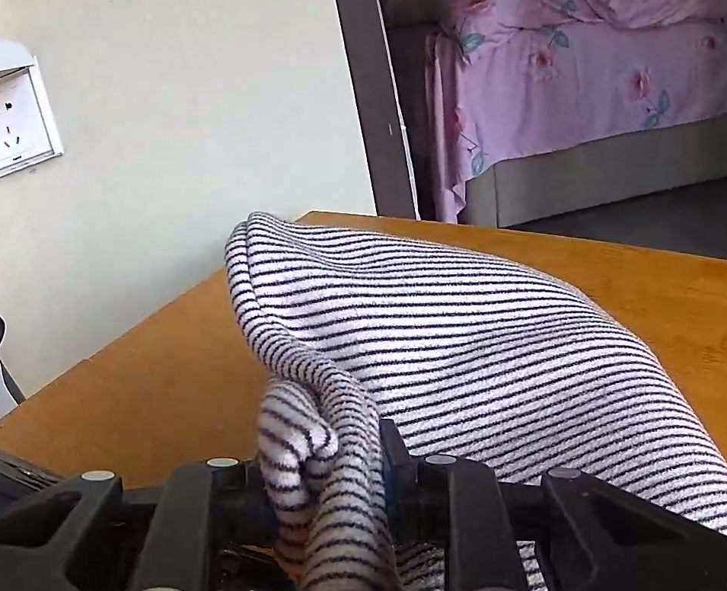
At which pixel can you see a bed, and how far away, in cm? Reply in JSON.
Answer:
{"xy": [587, 68], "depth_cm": 124.4}

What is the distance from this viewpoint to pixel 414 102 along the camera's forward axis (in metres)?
1.343

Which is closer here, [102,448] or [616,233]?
[102,448]

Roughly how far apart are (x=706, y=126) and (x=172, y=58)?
154.4 centimetres

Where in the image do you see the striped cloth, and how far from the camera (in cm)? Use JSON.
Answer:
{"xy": [473, 357], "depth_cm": 16.0}

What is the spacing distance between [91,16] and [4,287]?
31.3 centimetres

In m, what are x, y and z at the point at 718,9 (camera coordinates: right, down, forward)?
(0.985, -0.779, 1.183)

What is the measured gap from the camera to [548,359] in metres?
0.158

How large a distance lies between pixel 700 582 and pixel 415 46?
1.411 m

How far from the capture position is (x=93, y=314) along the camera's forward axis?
58.6 cm

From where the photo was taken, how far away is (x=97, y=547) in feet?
0.224

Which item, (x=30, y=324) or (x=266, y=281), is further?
(x=30, y=324)

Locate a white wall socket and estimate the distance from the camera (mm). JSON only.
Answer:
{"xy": [12, 125], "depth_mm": 465}

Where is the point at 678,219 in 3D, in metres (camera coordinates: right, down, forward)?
(0.877, -0.210, 1.391)

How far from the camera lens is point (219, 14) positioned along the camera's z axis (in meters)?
0.479

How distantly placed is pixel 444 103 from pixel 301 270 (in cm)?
118.0

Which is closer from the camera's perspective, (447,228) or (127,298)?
(447,228)

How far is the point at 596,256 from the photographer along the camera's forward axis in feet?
1.229

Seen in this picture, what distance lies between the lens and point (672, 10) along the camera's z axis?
3.827ft

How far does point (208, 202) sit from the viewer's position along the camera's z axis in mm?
559
